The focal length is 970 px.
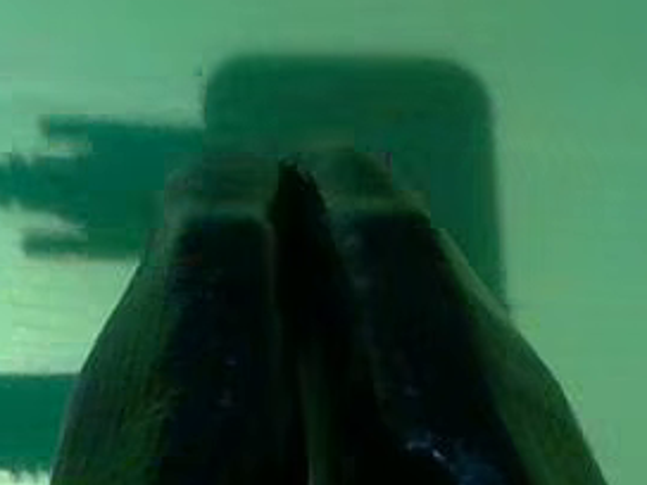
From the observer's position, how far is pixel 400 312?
0.069 m

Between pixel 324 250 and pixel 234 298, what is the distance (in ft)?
0.040

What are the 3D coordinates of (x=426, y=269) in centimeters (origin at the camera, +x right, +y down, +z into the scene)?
(0.7, 0.2, 7.3)

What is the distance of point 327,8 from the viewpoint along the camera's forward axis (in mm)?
144

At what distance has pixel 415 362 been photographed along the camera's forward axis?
0.066 m

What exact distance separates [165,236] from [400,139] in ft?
0.228

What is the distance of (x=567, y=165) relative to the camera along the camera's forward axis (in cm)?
14.5

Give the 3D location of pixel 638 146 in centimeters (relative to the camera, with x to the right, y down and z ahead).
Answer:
(4.6, -1.5, 14.8)

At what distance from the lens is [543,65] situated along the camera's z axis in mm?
148

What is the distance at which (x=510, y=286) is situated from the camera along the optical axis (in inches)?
5.50

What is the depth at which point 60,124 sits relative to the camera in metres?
0.133

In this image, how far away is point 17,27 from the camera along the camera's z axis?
0.440 feet

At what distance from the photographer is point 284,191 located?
91mm

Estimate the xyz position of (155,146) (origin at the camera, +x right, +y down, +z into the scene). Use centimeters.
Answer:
(-2.4, -1.4, 13.5)
